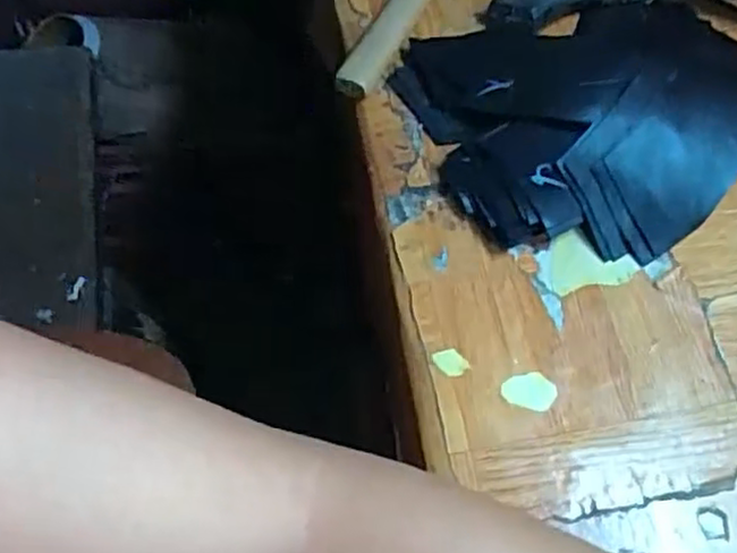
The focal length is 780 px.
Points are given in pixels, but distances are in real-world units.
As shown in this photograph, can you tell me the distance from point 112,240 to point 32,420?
101.2 centimetres

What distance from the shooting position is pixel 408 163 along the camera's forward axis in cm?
48.7

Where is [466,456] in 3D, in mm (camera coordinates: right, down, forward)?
(48, 88, 376)

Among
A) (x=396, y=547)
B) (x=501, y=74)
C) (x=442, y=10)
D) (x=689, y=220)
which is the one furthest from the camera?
(x=442, y=10)

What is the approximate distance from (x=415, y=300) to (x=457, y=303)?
0.076ft

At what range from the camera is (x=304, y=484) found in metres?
0.300

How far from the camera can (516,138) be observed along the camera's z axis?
46.7 cm

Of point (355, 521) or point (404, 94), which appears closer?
point (355, 521)

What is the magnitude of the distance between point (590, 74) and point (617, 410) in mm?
223

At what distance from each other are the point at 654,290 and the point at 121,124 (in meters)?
0.866

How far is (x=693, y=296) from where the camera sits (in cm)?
42.2

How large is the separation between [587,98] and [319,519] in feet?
1.021

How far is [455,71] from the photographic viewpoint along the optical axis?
1.706ft

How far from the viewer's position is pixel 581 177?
445 mm

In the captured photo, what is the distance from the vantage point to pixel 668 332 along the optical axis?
0.411 m

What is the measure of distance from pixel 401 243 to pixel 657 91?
192mm

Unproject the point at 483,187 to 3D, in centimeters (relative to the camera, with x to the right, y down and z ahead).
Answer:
(6.9, -5.3, 45.8)

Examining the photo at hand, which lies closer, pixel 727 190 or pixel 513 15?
pixel 727 190

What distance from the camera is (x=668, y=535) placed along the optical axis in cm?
35.5

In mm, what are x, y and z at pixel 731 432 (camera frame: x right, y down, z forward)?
(186, 80, 380)

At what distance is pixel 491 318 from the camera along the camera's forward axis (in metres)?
0.419

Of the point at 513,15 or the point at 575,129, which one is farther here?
the point at 513,15

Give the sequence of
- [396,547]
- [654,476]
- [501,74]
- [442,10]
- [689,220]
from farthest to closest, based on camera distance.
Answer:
[442,10] → [501,74] → [689,220] → [654,476] → [396,547]
